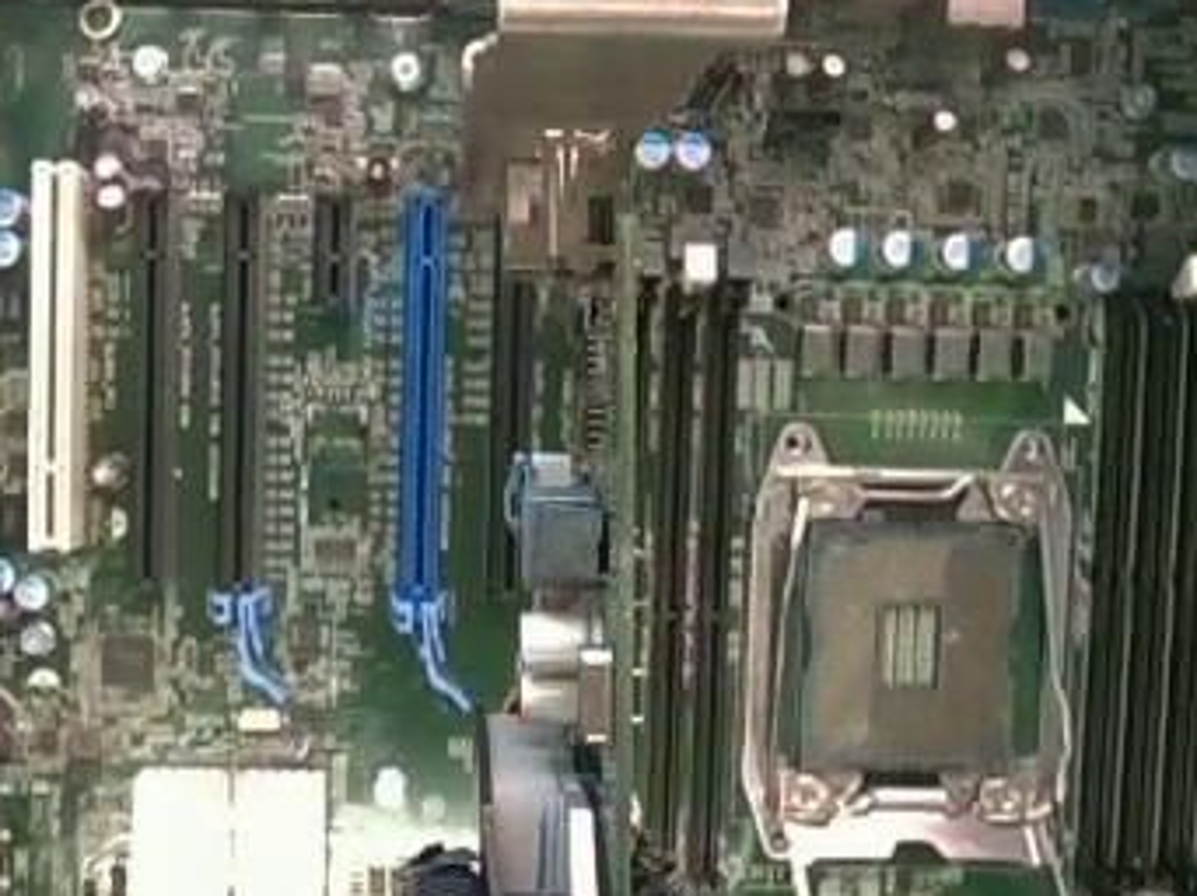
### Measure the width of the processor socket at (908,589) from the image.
7.5cm

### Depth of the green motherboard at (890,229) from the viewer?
32.0cm

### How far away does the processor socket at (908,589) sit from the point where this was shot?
32.2cm

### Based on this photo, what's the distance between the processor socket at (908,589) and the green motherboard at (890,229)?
8.4cm

